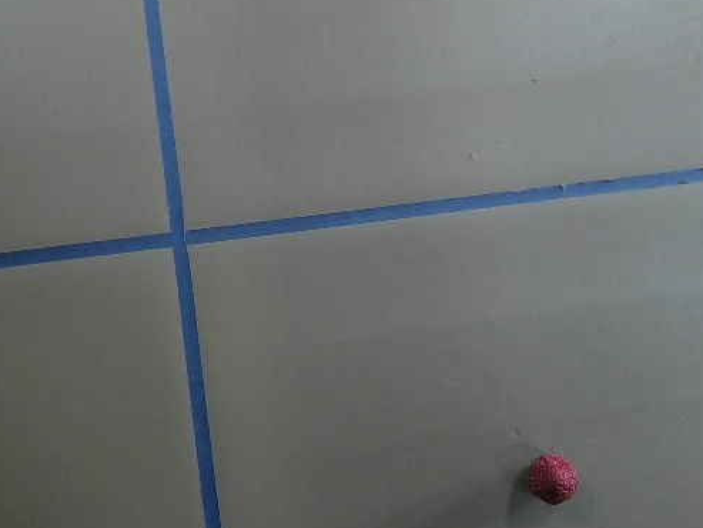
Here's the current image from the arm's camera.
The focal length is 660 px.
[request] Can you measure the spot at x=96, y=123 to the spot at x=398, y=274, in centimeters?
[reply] about 23 cm
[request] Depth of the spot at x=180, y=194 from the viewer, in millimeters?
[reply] about 443 mm
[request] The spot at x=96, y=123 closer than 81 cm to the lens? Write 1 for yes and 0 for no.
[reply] 1
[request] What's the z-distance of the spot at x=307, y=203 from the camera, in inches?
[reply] about 18 in
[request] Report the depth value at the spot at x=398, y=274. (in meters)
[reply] about 0.45 m
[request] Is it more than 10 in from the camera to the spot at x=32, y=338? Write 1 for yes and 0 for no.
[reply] 1
